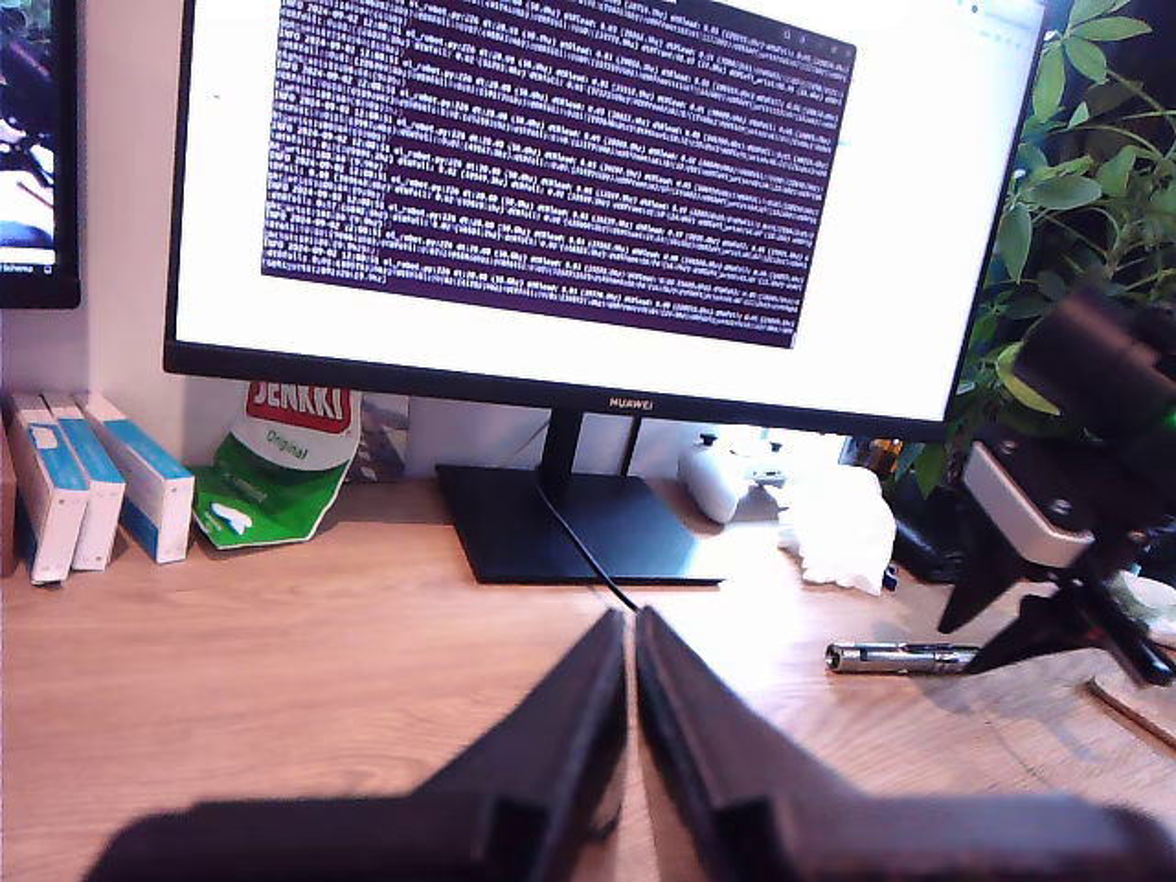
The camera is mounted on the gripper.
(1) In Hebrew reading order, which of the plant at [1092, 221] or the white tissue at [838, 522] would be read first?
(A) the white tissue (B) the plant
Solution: B
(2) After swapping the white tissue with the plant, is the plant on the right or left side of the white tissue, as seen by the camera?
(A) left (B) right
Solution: A
